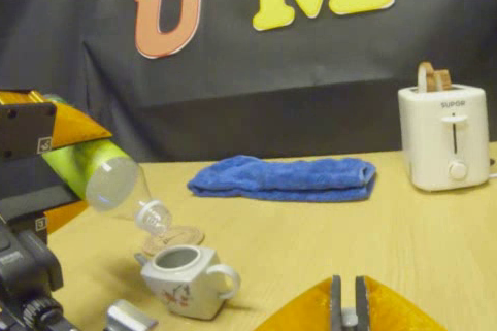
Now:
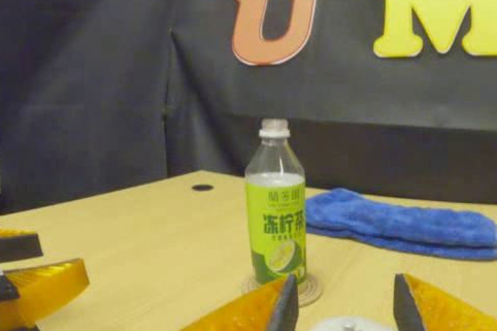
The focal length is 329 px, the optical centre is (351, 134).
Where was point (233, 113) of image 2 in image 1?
[144, 106]
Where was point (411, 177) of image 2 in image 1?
[303, 137]
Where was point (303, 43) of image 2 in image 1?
[194, 30]
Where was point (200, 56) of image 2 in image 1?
[110, 58]
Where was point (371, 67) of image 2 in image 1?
[254, 41]
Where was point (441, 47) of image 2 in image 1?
[311, 13]
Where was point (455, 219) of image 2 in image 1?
[332, 165]
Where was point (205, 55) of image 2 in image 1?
[114, 56]
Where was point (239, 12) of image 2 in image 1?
[138, 12]
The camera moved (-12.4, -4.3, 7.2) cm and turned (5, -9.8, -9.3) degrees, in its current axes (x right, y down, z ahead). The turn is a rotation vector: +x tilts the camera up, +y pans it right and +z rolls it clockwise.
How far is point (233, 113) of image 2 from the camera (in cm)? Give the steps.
In image 1: (144, 106)
Lens distortion: too large to triangulate
Depth ≈ 94.7 cm
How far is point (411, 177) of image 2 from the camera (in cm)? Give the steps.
In image 1: (303, 137)
Lens distortion: too large to triangulate
Depth ≈ 73.6 cm
